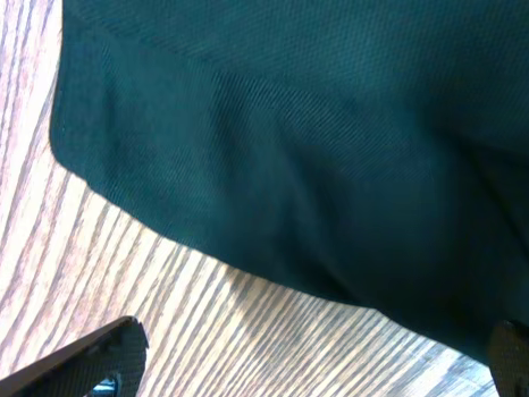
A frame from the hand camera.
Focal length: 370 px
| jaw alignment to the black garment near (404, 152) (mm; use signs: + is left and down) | (-23, -43) |
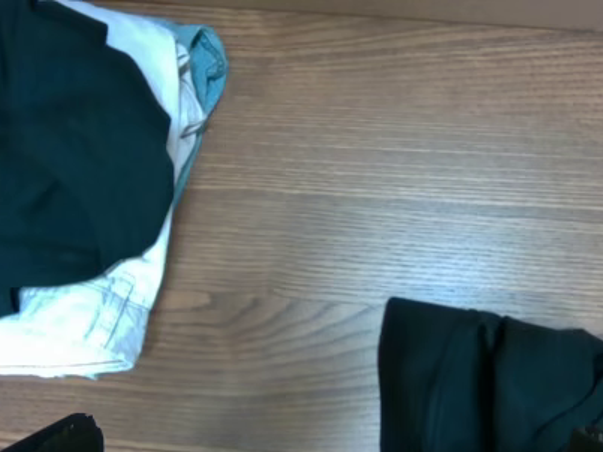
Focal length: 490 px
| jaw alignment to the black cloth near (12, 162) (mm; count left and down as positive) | (198, -1) |
